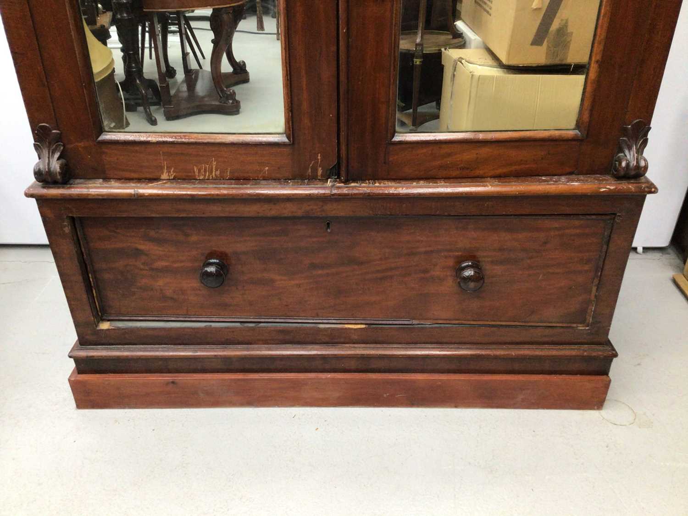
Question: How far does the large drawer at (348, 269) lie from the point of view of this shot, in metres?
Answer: I'd say 1.979 m.

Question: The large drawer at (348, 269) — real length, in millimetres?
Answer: Around 1070 mm, longest side.

